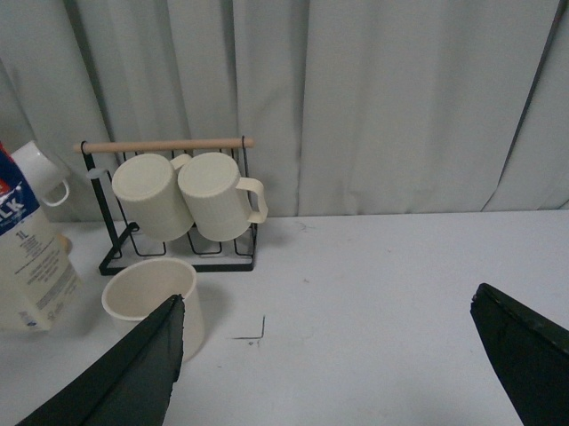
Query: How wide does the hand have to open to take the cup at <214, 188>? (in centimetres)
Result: 8.9
